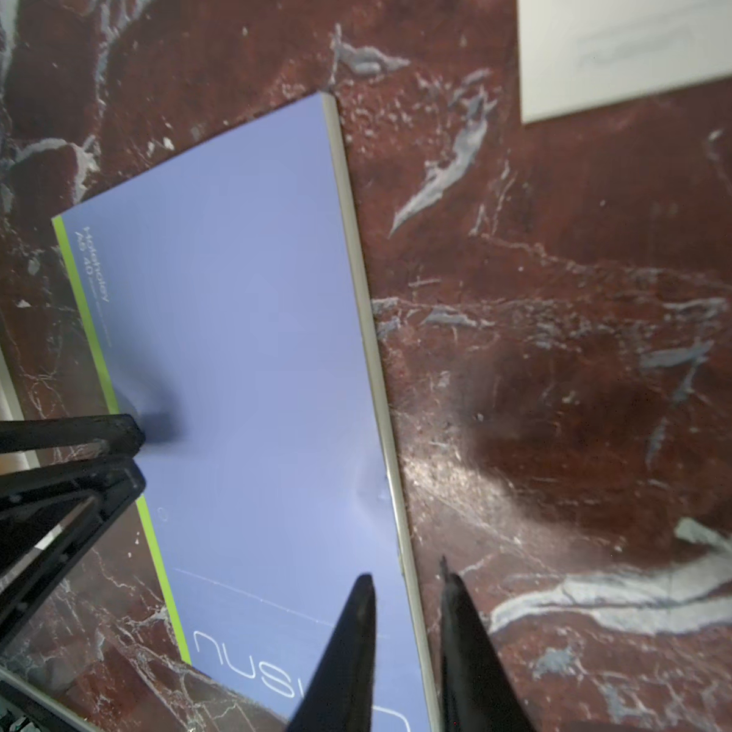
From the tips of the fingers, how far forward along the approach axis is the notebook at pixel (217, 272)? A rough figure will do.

8 cm.

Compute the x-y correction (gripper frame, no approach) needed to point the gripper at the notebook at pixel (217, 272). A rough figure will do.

7 cm left, 5 cm up.

